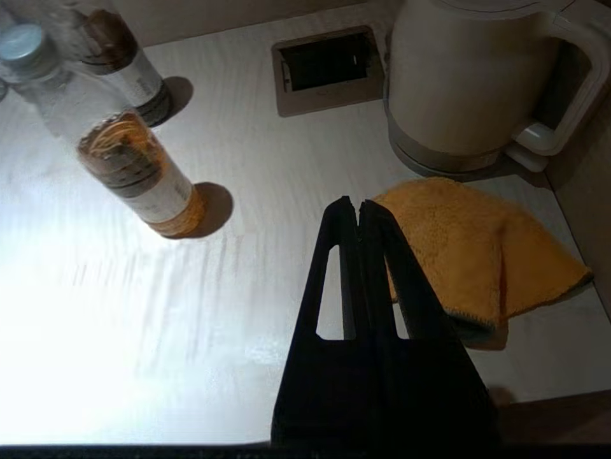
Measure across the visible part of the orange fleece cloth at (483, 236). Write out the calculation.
Real size: about 13.8 cm
Edges: (446, 178), (529, 309)
Size in pixels = sqrt((529 - 446)^2 + (309 - 178)^2) = 155 px
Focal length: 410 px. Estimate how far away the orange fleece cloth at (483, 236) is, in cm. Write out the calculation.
Distance from the camera = focal length * real size / size in pixels = 410 * 13.8 / 155 = 36.5 cm
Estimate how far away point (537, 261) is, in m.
0.360
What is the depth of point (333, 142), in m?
0.474
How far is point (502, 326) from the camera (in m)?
0.367
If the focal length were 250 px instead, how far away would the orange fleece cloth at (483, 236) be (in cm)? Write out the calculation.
Distance from the camera = focal length * real size / size in pixels = 250 * 13.8 / 155 = 22.3 cm
